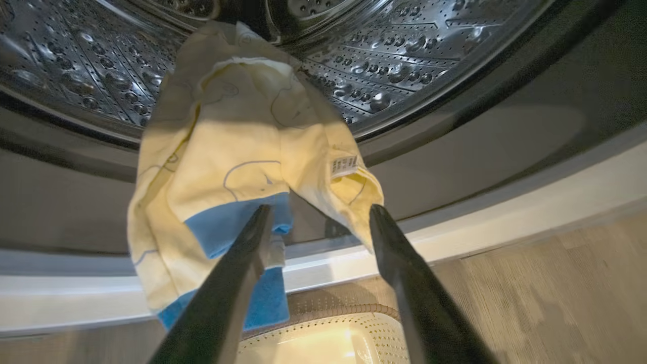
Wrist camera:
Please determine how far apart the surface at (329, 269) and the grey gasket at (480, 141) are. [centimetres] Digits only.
17.9
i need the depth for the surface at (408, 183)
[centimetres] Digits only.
16.0
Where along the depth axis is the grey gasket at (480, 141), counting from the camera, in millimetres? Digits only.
134
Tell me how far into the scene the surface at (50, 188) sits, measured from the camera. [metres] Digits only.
0.128
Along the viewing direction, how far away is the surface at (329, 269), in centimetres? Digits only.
24.8
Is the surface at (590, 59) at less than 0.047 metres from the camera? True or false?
false
